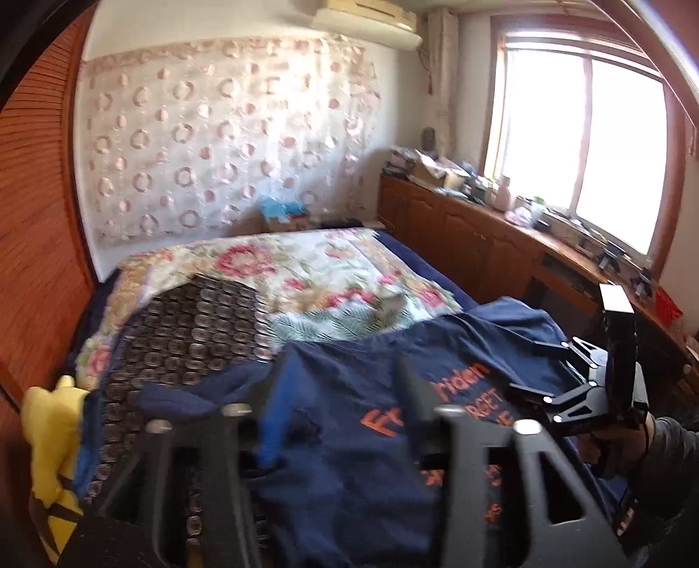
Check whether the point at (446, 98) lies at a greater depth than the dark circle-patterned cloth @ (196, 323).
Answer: Yep.
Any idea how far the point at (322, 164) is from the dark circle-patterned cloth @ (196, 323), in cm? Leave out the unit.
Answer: 177.7
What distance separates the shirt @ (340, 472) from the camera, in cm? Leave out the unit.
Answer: 18.5
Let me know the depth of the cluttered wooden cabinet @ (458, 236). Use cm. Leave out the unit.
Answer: 146.2
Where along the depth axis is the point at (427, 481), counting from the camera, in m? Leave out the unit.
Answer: 0.191
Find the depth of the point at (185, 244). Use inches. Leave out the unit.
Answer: 42.3
